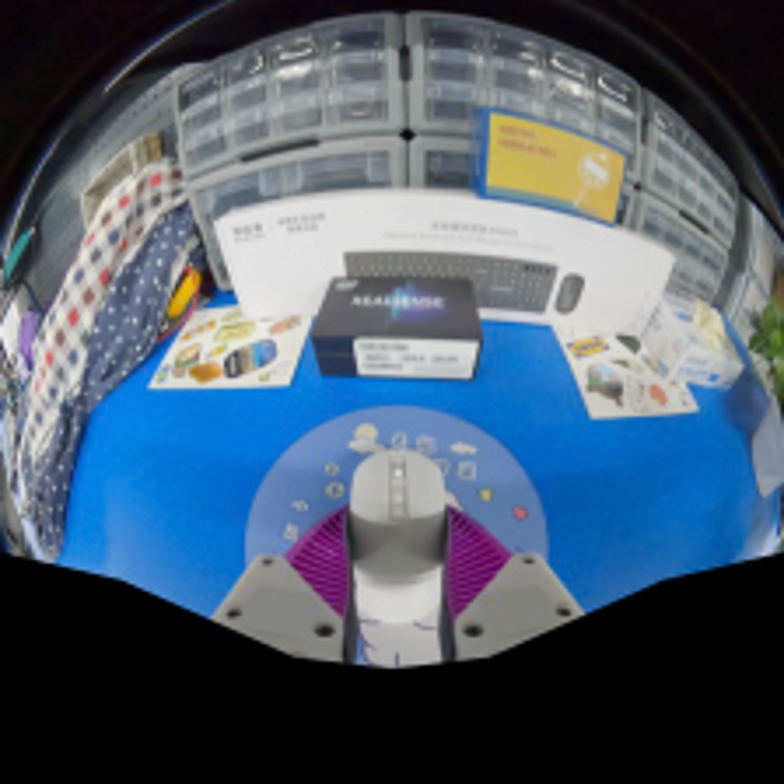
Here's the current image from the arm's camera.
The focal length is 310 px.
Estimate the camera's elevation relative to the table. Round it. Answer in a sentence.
The camera is at 8 inches.
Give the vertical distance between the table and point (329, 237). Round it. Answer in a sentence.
Its height is 4 inches.
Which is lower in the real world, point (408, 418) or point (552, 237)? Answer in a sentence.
Point (408, 418) is lower.
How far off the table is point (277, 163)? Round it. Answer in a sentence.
It's 7 inches up.
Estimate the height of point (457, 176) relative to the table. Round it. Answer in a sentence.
Its height is 6 inches.
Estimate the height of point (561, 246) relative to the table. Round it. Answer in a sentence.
Its height is 4 inches.
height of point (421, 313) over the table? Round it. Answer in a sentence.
It's 2 inches up.
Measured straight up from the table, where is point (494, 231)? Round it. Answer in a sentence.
Its height is 4 inches.
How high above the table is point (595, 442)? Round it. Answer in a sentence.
Its height is 0 inches.
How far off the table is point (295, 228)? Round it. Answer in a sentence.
It's 4 inches up.
